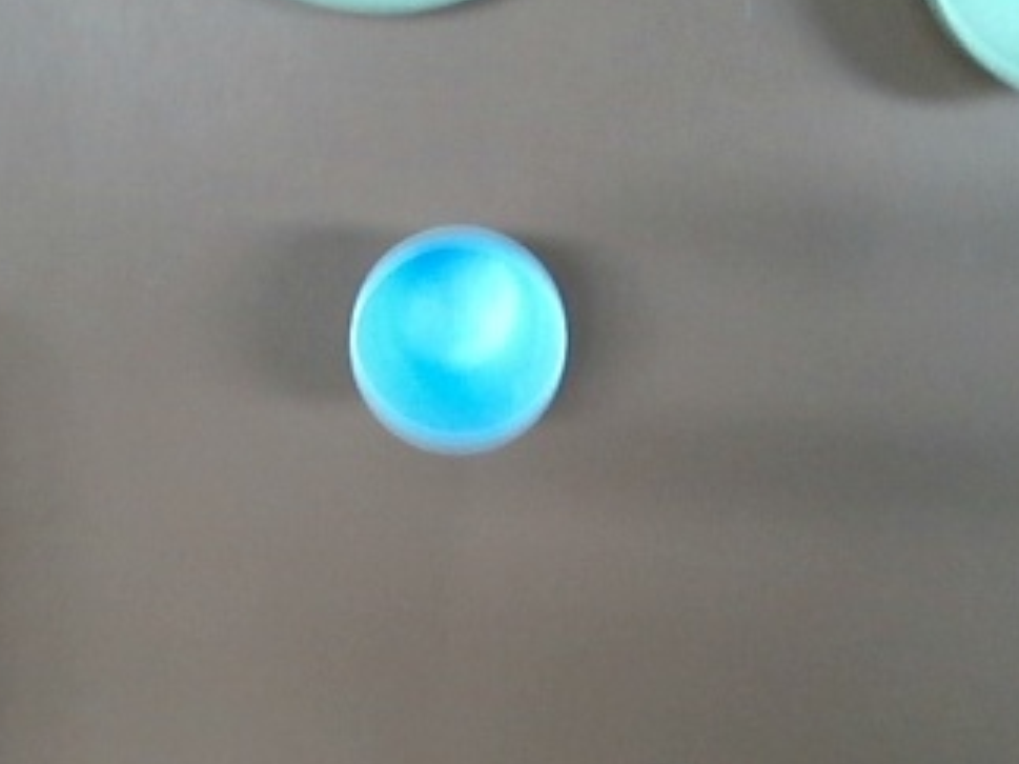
Q: width of the bright cup at pixel 462,336?
A: ~80 mm.
Q: please estimate depth for the bright cup at pixel 462,336
A: ~510 mm.
